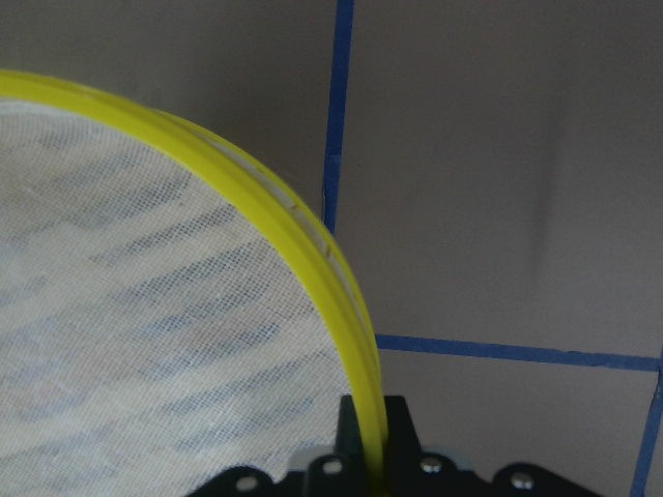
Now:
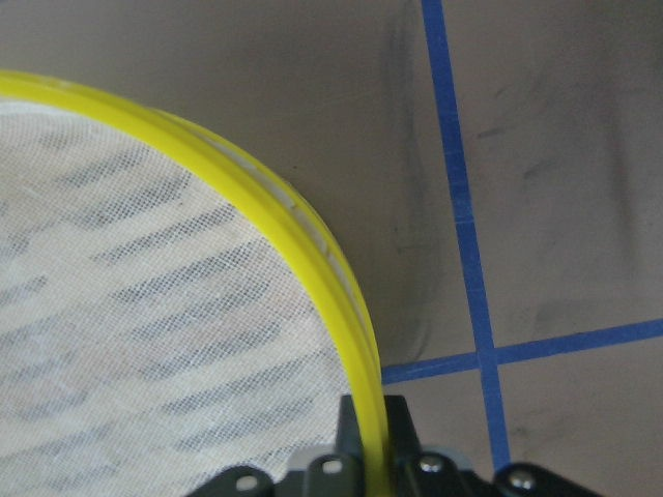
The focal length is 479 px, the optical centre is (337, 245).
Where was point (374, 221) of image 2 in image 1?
out of view
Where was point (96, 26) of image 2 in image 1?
out of view
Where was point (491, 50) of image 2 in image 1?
out of view
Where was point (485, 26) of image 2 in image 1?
out of view
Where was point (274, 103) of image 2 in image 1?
out of view
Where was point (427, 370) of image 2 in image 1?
out of view
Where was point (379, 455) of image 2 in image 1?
moved
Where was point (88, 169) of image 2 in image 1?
moved
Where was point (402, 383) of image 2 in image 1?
out of view
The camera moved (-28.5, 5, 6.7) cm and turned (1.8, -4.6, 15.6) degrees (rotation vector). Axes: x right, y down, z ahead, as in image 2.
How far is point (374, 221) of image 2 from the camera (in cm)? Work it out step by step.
In image 1: out of view, so can't triangulate
Estimated depth ~ 25.3 cm
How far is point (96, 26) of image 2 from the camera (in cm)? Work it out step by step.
In image 1: out of view, so can't triangulate
Estimated depth ~ 24.1 cm
